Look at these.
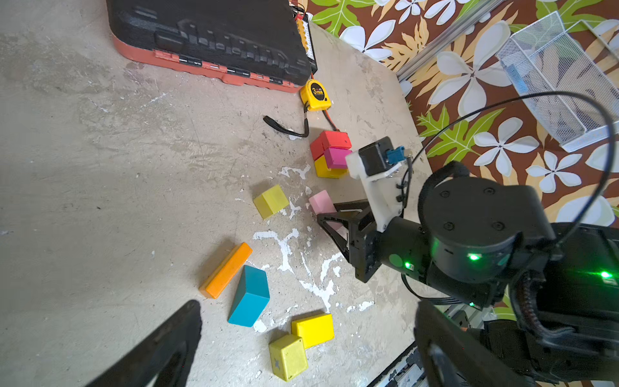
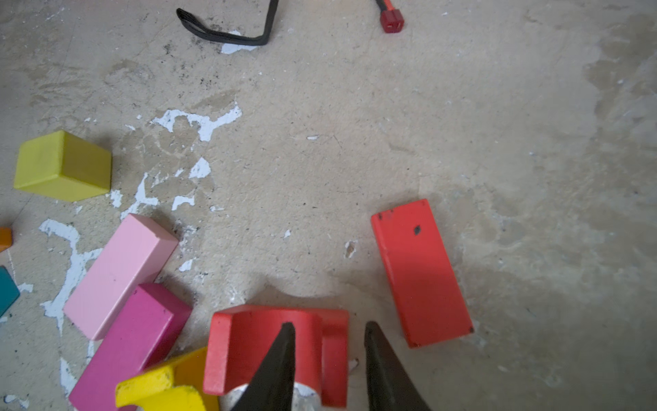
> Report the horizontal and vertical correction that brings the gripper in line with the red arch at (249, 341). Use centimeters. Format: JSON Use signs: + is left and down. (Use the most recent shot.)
{"left_cm": 3.5, "down_cm": 1.2}
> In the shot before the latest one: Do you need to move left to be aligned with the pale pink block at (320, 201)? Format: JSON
{"estimate": false}
